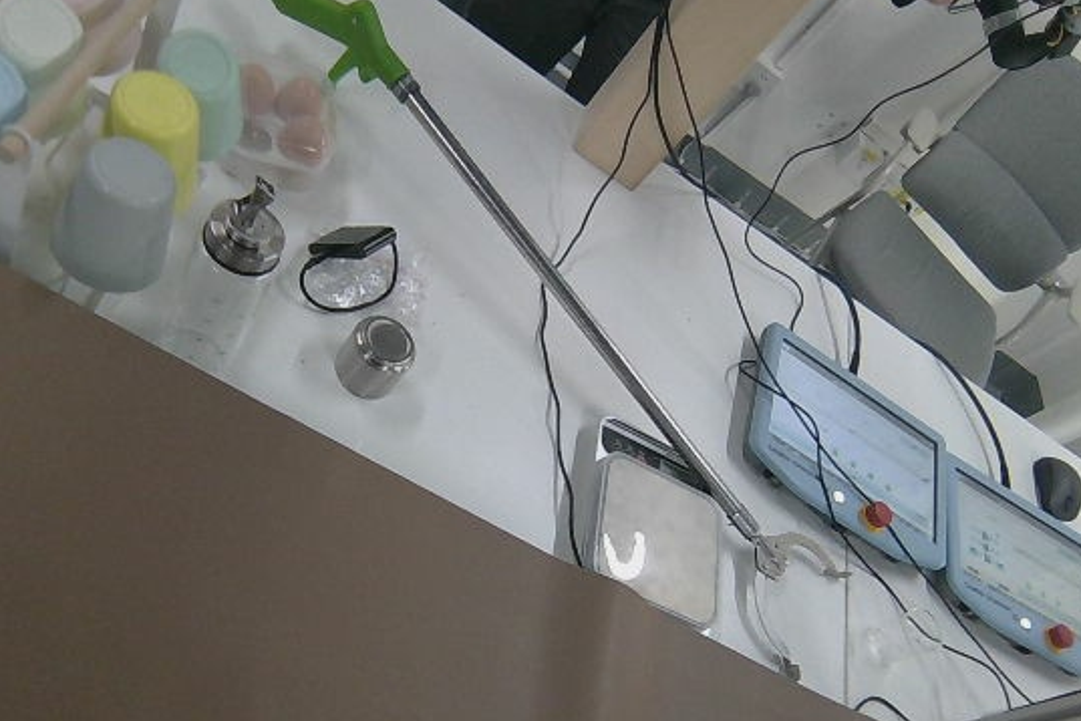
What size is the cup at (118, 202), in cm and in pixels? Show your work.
Physical size ≈ 10.3 cm
Edges: (97, 289), (134, 141)
Size in pixels = √((134 - 97)² + (289 - 141)²) = 153 px
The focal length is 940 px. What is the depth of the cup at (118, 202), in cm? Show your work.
Distance = focal length × physical size / size in pixels = 940 × 10.3 / 153 = 63.3 cm
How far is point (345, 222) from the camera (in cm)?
89.8
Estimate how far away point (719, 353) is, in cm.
111.3
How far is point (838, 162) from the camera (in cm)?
249.2
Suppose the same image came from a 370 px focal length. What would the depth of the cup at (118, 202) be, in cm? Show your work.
Distance = focal length × physical size / size in pixels = 370 × 10.3 / 153 = 24.9 cm
